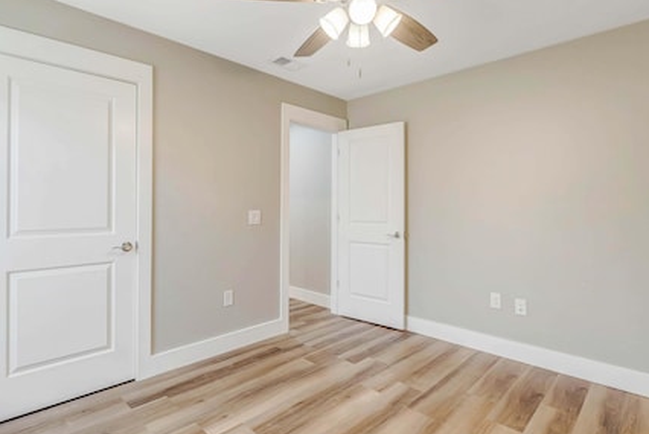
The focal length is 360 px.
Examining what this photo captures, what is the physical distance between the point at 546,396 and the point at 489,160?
1765 mm

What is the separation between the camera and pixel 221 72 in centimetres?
284

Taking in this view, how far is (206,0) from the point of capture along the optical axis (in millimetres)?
2062

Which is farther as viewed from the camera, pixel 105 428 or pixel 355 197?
pixel 355 197

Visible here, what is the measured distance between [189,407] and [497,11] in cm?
303

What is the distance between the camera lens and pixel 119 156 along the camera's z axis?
2308mm

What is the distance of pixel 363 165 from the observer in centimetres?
373

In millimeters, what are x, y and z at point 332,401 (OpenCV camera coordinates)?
(45, 1130, 2196)

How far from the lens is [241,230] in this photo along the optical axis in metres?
3.02

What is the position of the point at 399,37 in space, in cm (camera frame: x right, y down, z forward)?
(40, -96, 190)

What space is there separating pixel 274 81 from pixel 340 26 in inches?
65.0

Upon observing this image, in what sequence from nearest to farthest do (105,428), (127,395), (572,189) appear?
(105,428), (127,395), (572,189)

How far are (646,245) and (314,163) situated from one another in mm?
3286

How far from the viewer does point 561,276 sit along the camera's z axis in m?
2.69

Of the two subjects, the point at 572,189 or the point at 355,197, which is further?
the point at 355,197

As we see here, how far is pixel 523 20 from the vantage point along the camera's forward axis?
2313 mm

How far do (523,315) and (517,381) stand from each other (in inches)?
21.4

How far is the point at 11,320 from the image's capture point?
1935 millimetres

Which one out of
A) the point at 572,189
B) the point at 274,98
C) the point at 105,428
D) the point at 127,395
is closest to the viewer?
the point at 105,428

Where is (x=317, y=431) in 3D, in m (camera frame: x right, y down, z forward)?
(-0.04, 1.14, 1.90)

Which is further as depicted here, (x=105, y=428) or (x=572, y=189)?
(x=572, y=189)

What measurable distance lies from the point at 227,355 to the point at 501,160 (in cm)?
273

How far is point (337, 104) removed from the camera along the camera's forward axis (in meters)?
3.89
